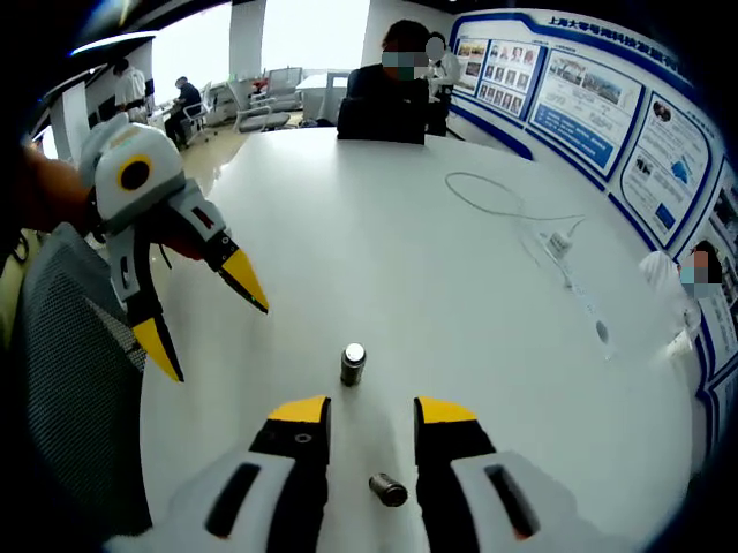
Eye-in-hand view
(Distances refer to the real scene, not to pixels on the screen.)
The Euclidean distance from pixel column 558, row 149 to pixel column 330, row 230 measures 254.9 centimetres.
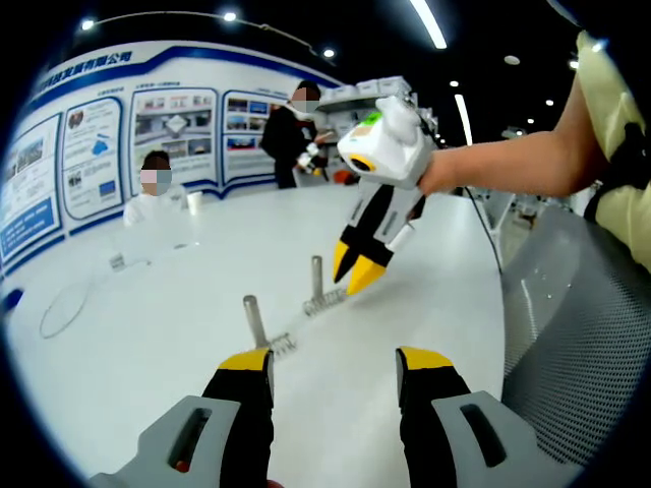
The Euclidean distance from pixel column 176, row 147 to pixel column 340, row 404 measures 231.2 centimetres.
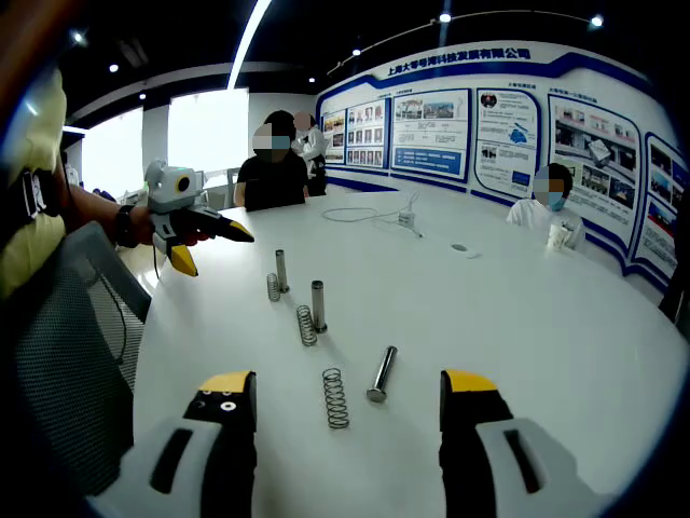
The Euclidean distance from pixel column 516, row 243 to pixel column 174, row 253 measures 77.0 centimetres.
